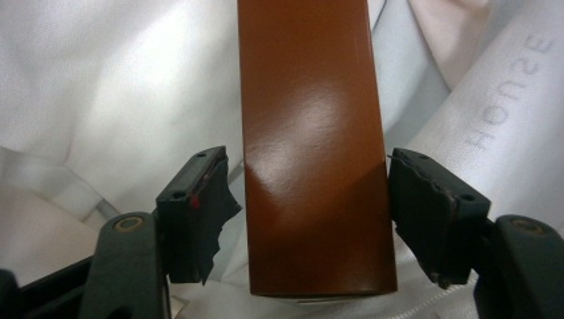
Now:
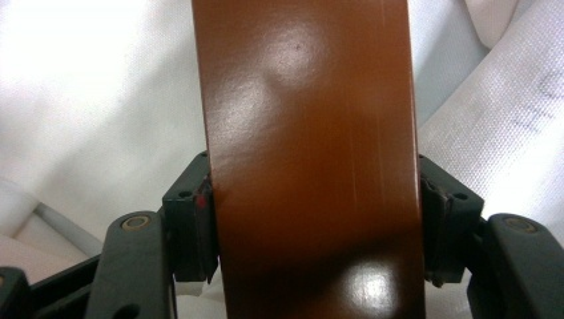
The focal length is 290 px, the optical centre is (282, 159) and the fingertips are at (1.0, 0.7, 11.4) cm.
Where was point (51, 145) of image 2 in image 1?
[119, 154]
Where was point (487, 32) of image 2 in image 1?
[452, 80]
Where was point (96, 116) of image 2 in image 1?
[155, 134]
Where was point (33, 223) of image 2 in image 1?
[95, 215]
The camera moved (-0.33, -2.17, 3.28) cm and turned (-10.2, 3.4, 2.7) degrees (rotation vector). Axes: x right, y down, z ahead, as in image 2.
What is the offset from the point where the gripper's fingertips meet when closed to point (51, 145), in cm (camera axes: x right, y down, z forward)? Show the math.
In image 1: (119, 154)
Lens distortion: small
Corrected for the turn = (119, 154) rotated by (10.2, -3.4, -2.7) degrees = (91, 109)
Parallax in x = 91 - 51 = 40 px
Pixels from centre = 91 - 282 = -191 px
Depth = (focal length * move right - pixels from centre * move ahead) / parallax = (290 * (-0.33) - (-191) * 3.28) / 40 = (-95.7 - (-626.48)) / 40 = 530.78 / 40 = 13.3 cm
Right of the camera = (x - centre x) * depth / focal length = (51 - 282) * 13.3 / 290 = -10.6 cm
Down from the camera = (y - centre y) * depth / focal length = (145 - 159) * 13.3 / 290 = -0.6 cm
Offset = (right, down, depth) - fingertips = (-10.6, -0.6, 13.3) - (1.0, 0.7, 11.4) = (-11.6, -1.3, 1.9) cm
If I closed now, would that point be between the fingertips? no
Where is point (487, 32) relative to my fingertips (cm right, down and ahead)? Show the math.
In image 1: (452, 80)
Lens distortion: small
Corrected for the turn = (452, 80) rotated by (10.2, -3.4, -2.7) degrees = (435, 17)
Parallax in x = 435 - 487 = -52 px
Pixels from centre = 435 - 282 = 153 px
Depth = (focal length * move right - pixels from centre * move ahead) / parallax = (290 * (-0.33) - 153 * 3.28) / (-52) = (-95.7 - 501.84) / (-52) = -597.54 / (-52) = 11.5 cm
Right of the camera = (x - centre x) * depth / focal length = (487 - 282) * 11.5 / 290 = 8.1 cm
Down from the camera = (y - centre y) * depth / focal length = (32 - 159) * 11.5 / 290 = -5.0 cm
Offset = (right, down, depth) - fingertips = (8.1, -5.0, 11.5) - (1.0, 0.7, 11.4) = (7.1, -5.7, 0.1) cm
If I closed now, would that point be between the fingertips? no
